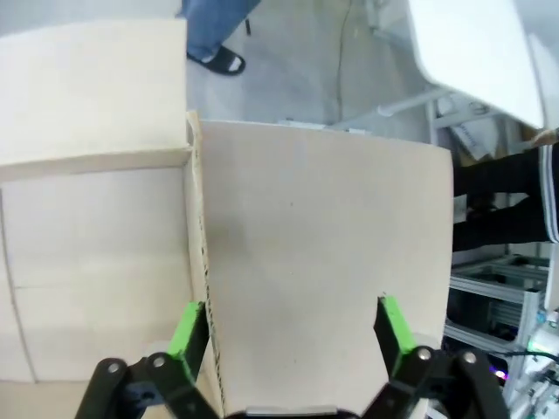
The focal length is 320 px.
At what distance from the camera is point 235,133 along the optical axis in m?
0.349

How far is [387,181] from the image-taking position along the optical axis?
1.415 ft

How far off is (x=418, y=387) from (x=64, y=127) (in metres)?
0.271

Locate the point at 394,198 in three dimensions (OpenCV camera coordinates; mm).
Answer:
(164, -26, 437)

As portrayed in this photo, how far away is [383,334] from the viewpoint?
0.124m

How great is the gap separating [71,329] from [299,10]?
151.5 centimetres

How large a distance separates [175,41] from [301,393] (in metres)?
0.443

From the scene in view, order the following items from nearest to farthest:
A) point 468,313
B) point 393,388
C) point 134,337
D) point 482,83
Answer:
point 393,388, point 134,337, point 482,83, point 468,313

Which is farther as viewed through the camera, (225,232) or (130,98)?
(225,232)

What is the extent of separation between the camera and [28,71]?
7.22 inches

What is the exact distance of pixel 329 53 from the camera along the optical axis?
1334 millimetres

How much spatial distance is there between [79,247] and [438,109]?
1801 mm

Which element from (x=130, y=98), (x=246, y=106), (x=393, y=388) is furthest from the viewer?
(x=246, y=106)

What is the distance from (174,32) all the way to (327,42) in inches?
52.08

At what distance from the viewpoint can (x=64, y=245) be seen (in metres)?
0.281

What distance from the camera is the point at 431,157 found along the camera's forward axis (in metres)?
0.467

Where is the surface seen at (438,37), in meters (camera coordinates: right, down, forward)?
(0.301, -0.341, 0.482)

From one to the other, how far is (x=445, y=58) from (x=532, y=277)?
145.5 centimetres

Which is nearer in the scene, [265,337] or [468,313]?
[265,337]

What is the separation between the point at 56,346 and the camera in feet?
0.909

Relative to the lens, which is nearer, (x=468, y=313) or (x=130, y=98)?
(x=130, y=98)

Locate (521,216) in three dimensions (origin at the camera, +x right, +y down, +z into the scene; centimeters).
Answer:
(88.0, 0.1, 92.1)

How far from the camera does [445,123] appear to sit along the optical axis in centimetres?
151.1
